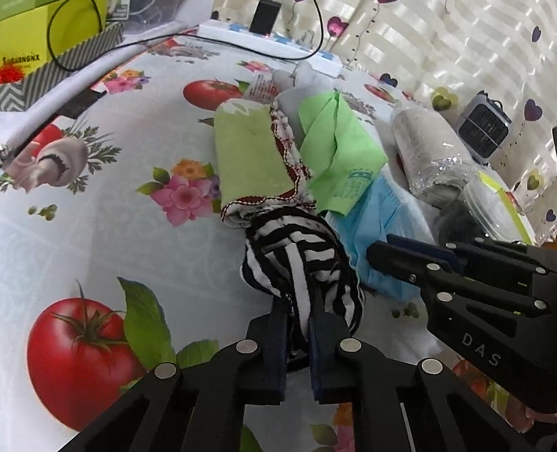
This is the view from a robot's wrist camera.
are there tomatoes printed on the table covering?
yes, there are red tomatoes printed on it.
Depth of the tablecloth at (81, 235) from the viewer? In inches, please. Leave out the unit.
4.6
Does the striped cloth at (303, 265) or the green towel at (248, 158) sit farther from the camera?
green towel
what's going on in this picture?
a black gripper is reaching toward a black and white striped cloth in a pile of colorful cloths on a table covered with a tomato and flower print.
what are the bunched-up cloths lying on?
the printed tablecloth
